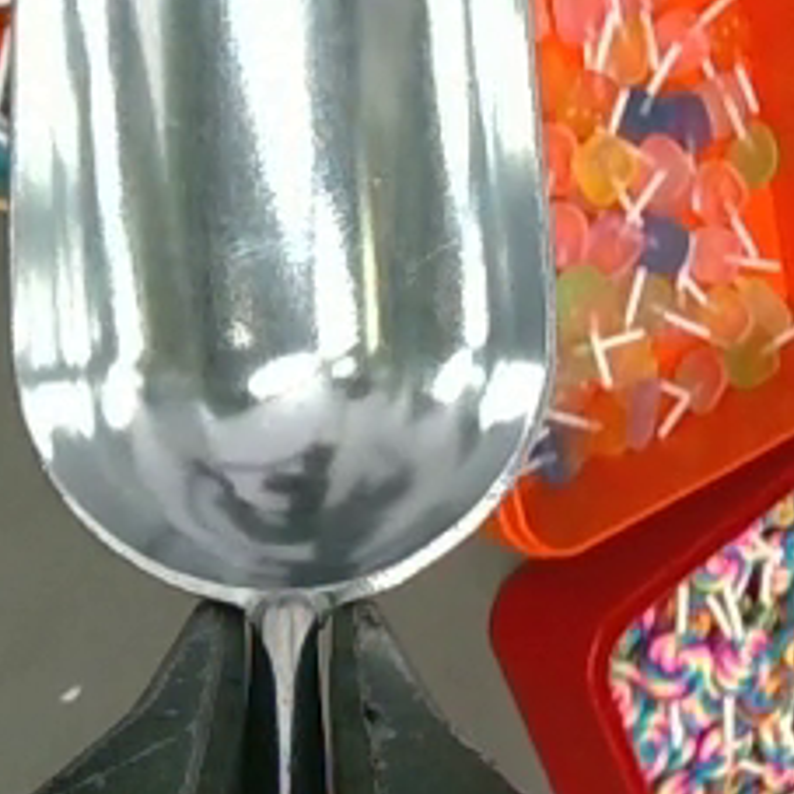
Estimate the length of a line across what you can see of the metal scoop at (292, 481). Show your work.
Real size ≈ 4.7 cm
Edge pixels: (59, 492), (517, 471)
Size in pixels = √((517 - 59)² + (492 - 471)²) = 458 px
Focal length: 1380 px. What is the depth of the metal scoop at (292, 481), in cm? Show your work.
Distance = focal length · real size / size in pixels = 1380 · 4.7 / 458 = 14.2 cm
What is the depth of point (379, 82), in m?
0.141
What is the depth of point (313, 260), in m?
0.139
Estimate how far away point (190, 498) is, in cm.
13.9
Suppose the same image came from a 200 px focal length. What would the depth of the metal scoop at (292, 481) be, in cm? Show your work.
Distance = focal length · real size / size in pixels = 200 · 4.7 / 458 = 2.1 cm
